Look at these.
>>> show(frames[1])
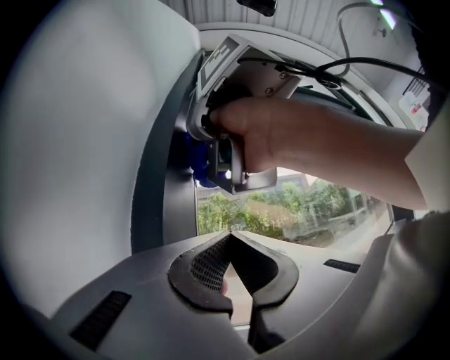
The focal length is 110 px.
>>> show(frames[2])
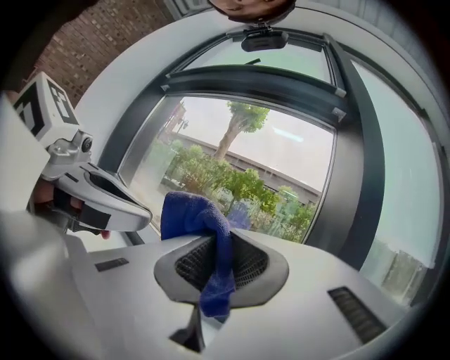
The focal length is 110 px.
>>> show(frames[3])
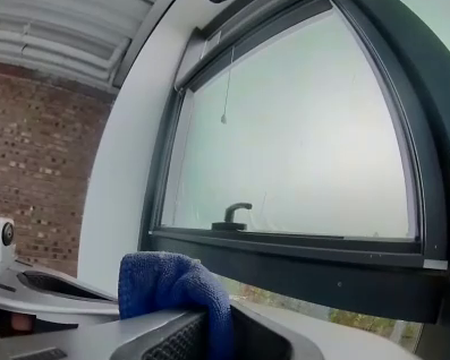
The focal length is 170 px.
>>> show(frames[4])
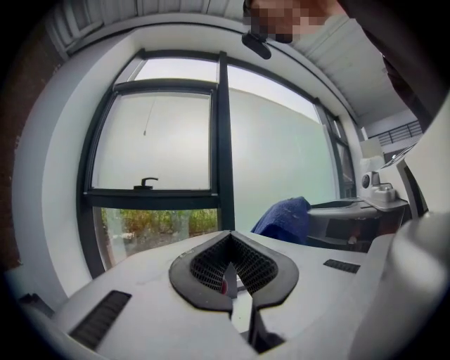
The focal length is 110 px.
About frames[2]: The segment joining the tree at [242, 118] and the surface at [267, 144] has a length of 0.133 m.
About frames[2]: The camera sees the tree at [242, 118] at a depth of 0.345 m.
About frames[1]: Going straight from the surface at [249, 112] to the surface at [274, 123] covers 0.028 m.
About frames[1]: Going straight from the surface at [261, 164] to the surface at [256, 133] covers 0.033 m.
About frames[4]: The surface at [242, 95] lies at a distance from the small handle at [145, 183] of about 0.955 m.
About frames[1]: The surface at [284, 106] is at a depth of 0.081 m.
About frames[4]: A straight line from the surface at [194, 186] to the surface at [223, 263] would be 0.514 m long.
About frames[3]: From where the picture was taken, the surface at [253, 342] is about 0.062 m away.
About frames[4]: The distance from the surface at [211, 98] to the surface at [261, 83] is 0.673 m.
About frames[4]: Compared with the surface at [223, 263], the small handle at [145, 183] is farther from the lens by 0.401 m.
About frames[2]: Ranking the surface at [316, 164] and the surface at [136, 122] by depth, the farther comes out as the surface at [136, 122].
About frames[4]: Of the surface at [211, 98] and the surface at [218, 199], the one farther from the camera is the surface at [211, 98].
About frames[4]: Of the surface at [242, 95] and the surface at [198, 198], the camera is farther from the surface at [242, 95].
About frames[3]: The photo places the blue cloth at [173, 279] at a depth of 0.088 m.
